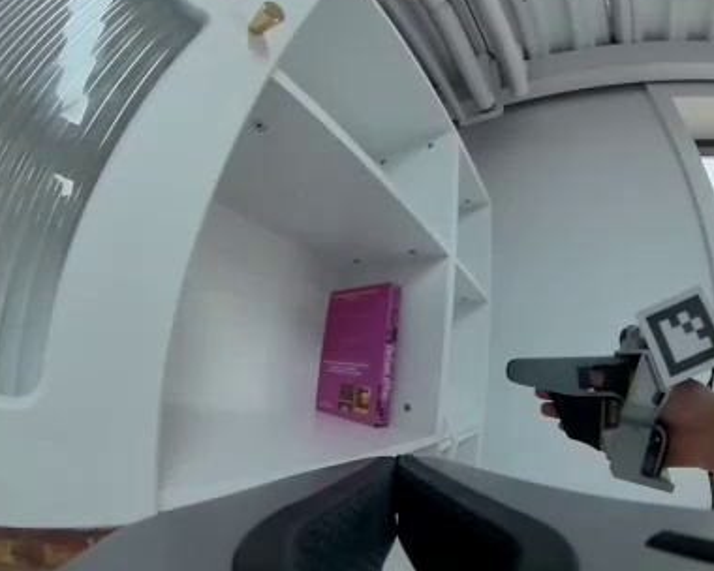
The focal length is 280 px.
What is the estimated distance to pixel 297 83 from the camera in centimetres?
51.4

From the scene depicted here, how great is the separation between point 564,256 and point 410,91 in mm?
750

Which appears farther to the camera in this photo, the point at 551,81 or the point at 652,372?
the point at 551,81

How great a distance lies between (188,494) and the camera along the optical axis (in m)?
0.127

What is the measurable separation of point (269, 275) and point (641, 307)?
103.7cm

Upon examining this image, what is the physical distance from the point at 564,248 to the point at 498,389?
21.79 inches

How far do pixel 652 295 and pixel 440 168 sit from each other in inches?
31.13

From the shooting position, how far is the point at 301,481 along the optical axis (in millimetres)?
82

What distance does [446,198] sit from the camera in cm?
52.3

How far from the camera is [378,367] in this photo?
435mm

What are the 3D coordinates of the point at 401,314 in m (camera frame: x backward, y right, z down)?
(-0.493, 0.077, 0.051)

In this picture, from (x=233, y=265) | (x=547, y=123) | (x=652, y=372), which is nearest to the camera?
(x=652, y=372)

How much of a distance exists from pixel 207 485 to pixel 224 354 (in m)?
0.280

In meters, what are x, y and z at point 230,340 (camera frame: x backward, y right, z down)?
(-0.408, -0.191, 0.079)

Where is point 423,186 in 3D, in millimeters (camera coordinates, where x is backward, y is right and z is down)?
(-567, 133, -206)

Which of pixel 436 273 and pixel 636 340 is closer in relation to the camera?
pixel 636 340

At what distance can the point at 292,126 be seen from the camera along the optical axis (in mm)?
265

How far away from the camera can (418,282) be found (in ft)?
1.628

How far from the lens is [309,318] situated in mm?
529

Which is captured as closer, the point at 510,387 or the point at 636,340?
the point at 636,340

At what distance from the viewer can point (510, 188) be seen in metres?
1.055

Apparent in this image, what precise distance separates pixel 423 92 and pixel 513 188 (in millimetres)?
745

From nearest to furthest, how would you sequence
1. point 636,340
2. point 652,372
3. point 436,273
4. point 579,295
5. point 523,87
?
point 652,372 < point 636,340 < point 436,273 < point 579,295 < point 523,87
